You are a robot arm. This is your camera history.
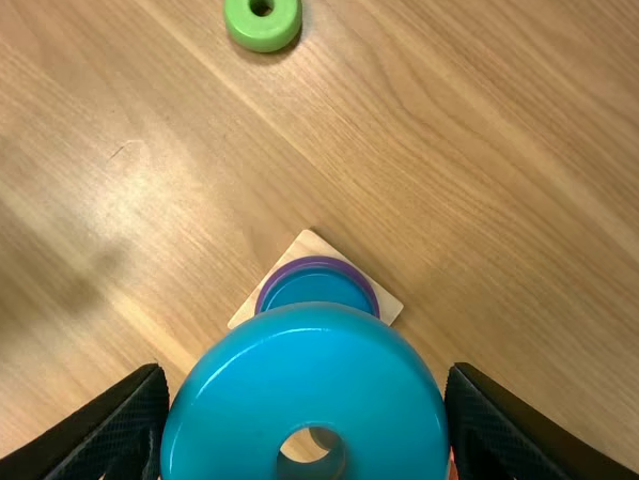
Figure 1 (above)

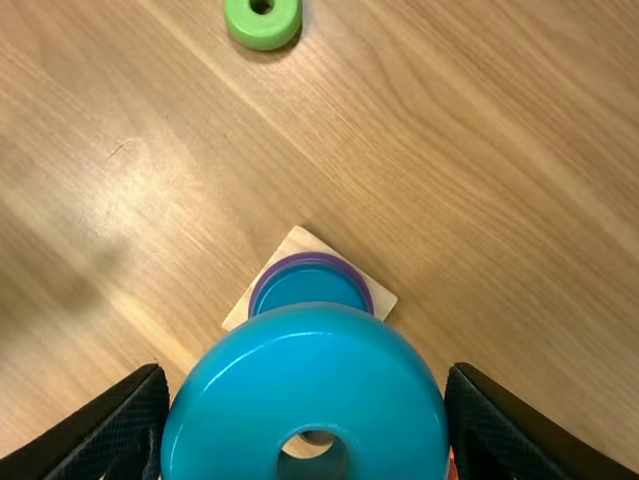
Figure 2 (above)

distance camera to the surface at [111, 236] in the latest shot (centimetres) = 28.2
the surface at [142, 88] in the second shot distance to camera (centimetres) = 28.3
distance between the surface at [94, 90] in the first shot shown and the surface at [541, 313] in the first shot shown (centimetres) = 35.3
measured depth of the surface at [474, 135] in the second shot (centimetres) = 29.6
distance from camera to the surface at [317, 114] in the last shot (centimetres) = 29.0
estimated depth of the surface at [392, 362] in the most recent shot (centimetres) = 8.3
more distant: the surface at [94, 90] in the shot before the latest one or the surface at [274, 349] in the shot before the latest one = surface at [94, 90] in the shot before the latest one
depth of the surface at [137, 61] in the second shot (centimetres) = 28.3
